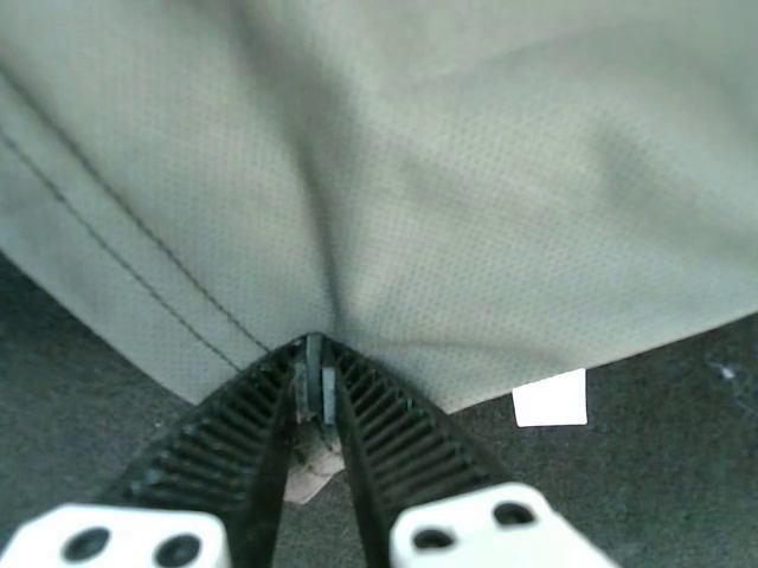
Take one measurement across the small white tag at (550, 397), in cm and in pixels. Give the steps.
Physical size ~ 1.7 cm
Opposite edges: (513, 399), (585, 397)
Size in the image = sqrt((585 - 513)**2 + (399 - 397)**2) = 72 px
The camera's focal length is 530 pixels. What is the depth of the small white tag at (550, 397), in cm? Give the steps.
Distance = focal length * physical size / size in the image = 530 * 1.7 / 72 = 12.5 cm
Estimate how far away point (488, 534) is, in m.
0.080
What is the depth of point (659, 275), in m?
0.130
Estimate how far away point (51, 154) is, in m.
0.120
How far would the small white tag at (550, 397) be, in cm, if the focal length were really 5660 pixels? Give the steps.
Distance = focal length * physical size / size in the image = 5660 * 1.7 / 72 = 133.6 cm
